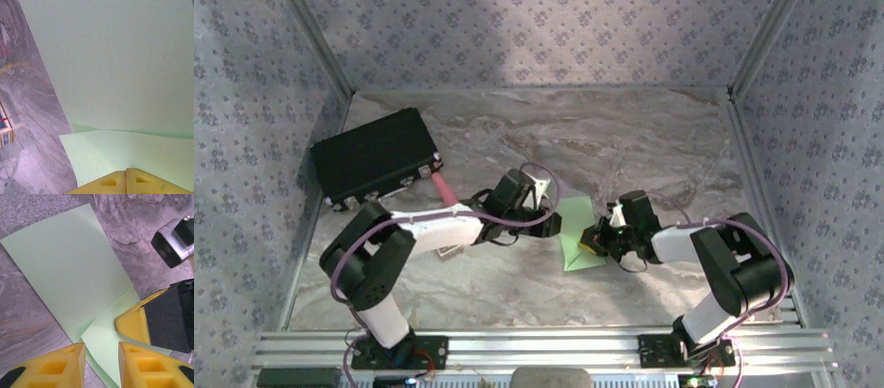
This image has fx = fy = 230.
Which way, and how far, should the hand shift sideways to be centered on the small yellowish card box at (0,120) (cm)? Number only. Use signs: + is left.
17.6
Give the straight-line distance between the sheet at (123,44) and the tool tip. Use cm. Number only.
5.6
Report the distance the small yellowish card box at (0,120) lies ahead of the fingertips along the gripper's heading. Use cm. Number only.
20.5
